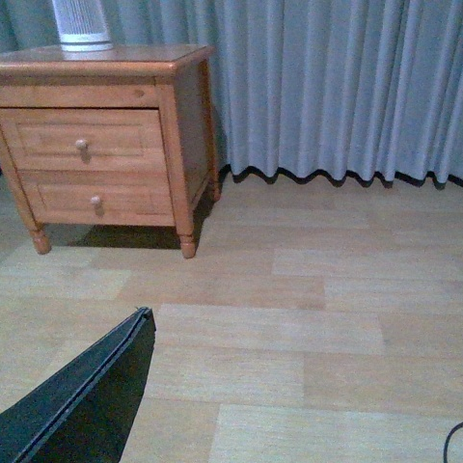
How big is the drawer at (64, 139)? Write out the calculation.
Actual size ≈ 37.0 cm
Edge pixels: (5, 139), (161, 140)
Size in the image = √((161 - 5)² + (140 - 139)²) = 156 px
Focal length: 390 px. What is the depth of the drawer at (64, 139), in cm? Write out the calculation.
Distance = focal length · actual size / size in the image = 390 · 37.0 / 156 = 92.5 cm
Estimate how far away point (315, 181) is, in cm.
145.9
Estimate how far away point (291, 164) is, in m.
1.450
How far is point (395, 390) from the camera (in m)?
0.708
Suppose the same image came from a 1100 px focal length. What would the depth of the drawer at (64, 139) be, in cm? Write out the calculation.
Distance = focal length · actual size / size in the image = 1100 · 37.0 / 156 = 260.9 cm
